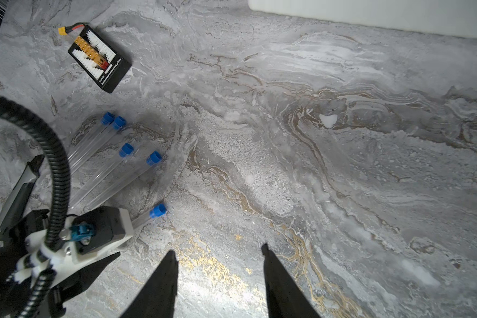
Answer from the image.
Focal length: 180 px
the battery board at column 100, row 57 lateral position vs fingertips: 231 mm left
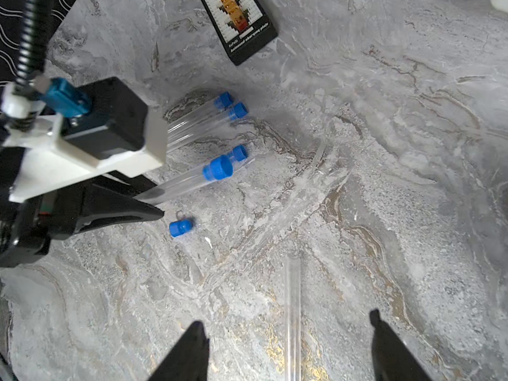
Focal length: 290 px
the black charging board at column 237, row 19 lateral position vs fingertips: 75 mm left
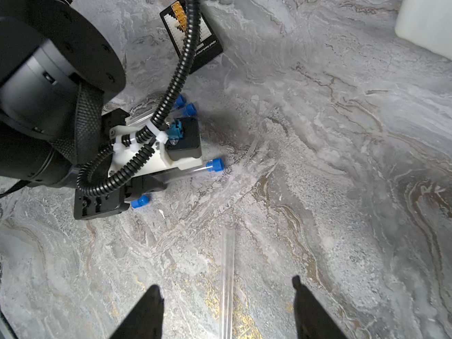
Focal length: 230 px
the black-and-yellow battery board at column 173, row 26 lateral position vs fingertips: 102 mm left
